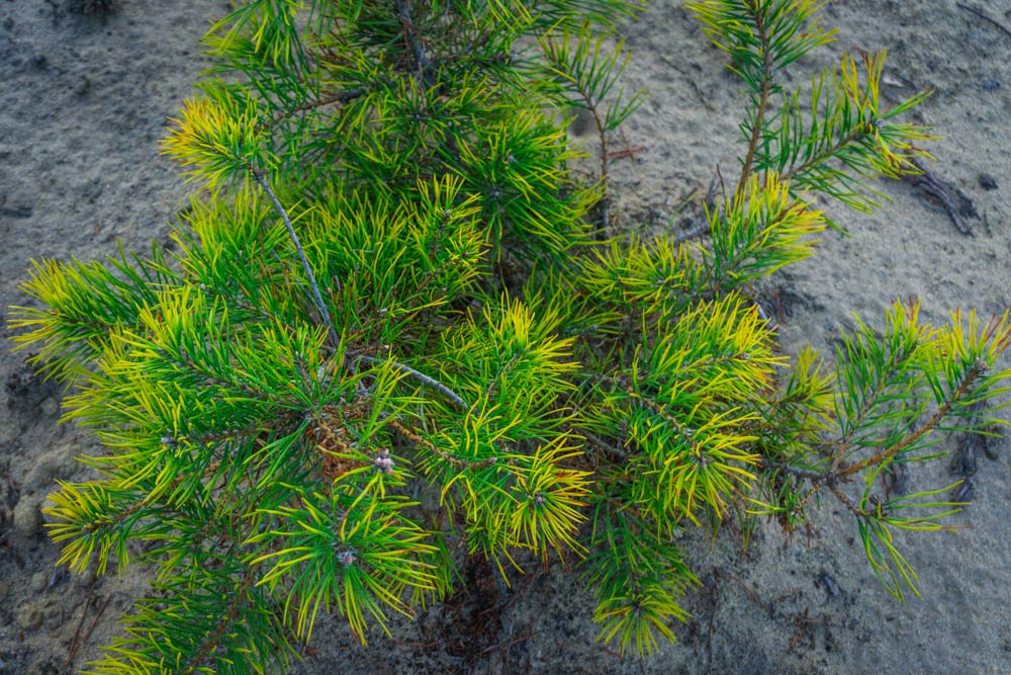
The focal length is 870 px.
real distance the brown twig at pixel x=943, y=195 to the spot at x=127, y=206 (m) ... 0.613
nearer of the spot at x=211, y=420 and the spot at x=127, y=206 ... spot at x=211, y=420
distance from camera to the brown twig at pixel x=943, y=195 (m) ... 0.661
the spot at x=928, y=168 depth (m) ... 0.674
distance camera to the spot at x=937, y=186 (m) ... 0.663
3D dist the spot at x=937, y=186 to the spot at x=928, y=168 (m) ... 0.020
